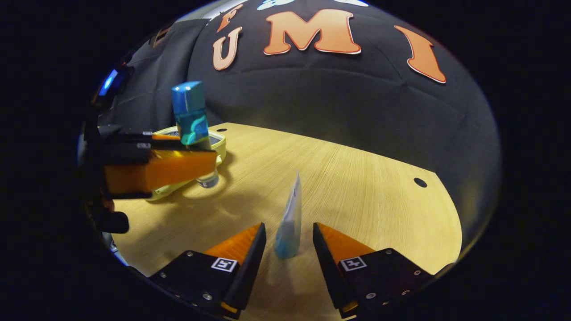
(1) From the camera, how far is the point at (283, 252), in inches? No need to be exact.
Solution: 7
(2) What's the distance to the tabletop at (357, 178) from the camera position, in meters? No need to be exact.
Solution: 0.33
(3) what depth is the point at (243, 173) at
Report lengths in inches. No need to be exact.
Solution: 13
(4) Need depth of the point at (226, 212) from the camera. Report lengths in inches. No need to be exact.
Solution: 9
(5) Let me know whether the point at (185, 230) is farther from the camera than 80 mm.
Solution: Yes
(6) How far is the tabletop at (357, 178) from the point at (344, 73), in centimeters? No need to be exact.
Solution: 40
